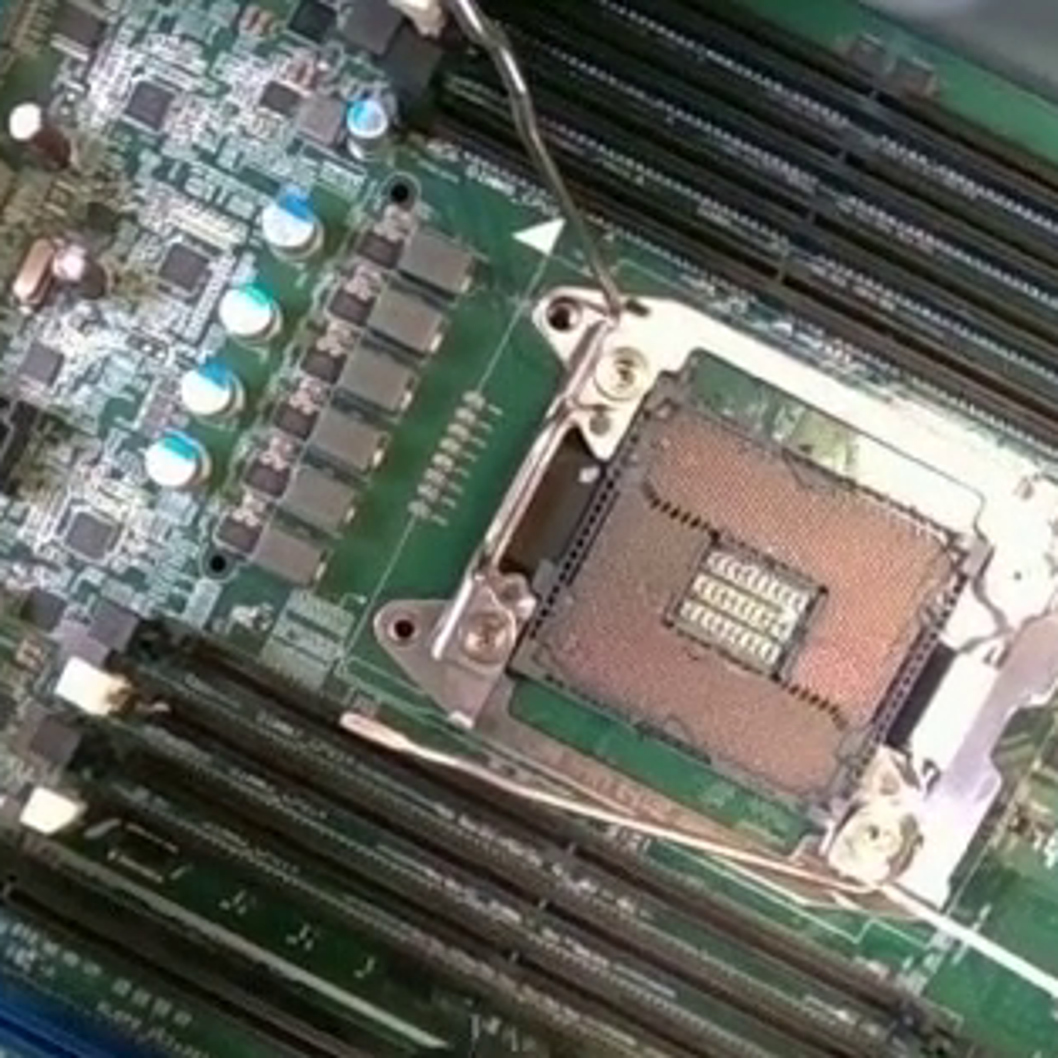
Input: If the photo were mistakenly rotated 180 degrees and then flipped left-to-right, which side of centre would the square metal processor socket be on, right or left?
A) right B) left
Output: A
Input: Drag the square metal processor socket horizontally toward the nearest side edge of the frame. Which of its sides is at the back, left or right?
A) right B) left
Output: B
